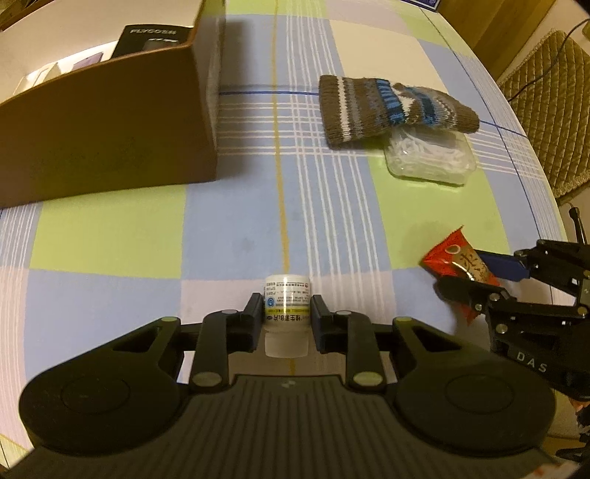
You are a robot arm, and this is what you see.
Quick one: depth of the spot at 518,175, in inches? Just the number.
9.6
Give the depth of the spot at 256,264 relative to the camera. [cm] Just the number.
17.7
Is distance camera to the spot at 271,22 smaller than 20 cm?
no
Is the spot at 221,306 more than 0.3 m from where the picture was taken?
no
